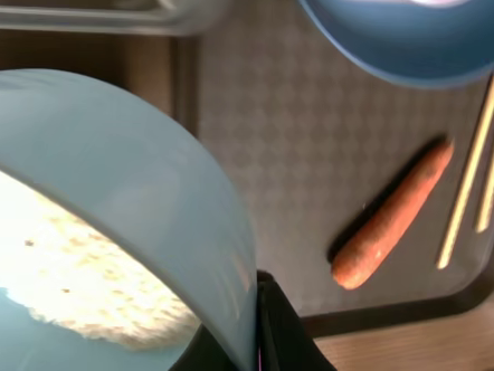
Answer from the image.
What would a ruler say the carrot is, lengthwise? about 13.1 cm
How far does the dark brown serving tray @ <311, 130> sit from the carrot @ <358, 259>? about 10.1 cm
